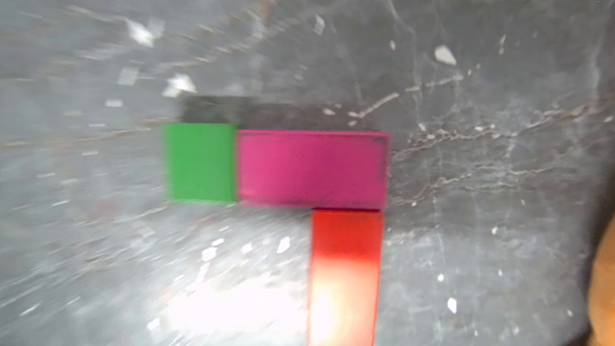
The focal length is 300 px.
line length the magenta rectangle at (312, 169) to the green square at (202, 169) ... 4.4 centimeters
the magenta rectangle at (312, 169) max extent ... 5.9 centimeters
